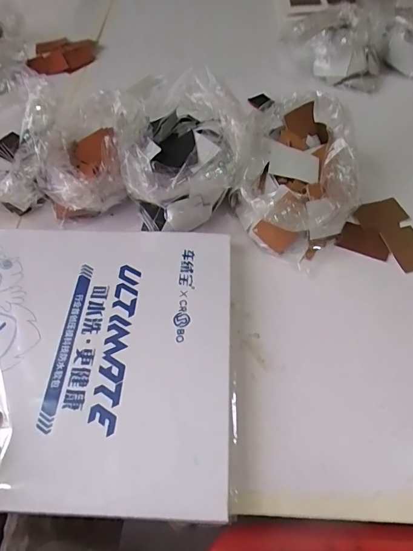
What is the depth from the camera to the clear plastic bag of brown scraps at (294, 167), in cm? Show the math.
Edges: (295, 94), (295, 263)
Physical size across the line of sight ≈ 22.2 cm
Size in the image = 263 − 94 = 169 px
Focal length ≈ 380 px
Depth = focal length × physical size / size in the image = 380 × 22.2 / 169 = 49.9 cm
